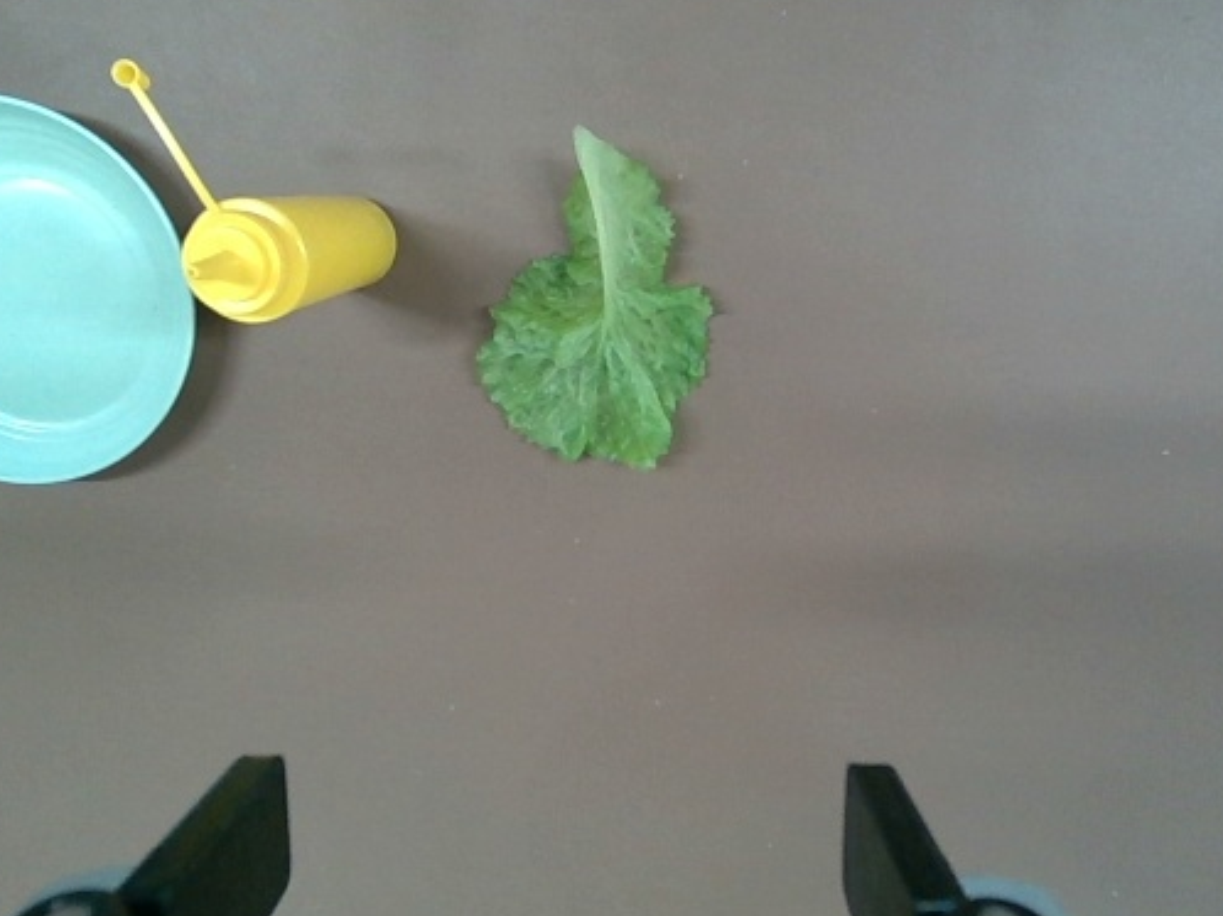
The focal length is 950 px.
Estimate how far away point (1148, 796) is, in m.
0.565
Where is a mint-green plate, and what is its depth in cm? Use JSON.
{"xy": [18, 298], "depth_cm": 50.0}
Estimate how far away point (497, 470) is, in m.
0.525
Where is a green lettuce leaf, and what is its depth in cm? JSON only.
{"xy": [590, 362], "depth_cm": 49.3}
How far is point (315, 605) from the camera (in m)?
0.547
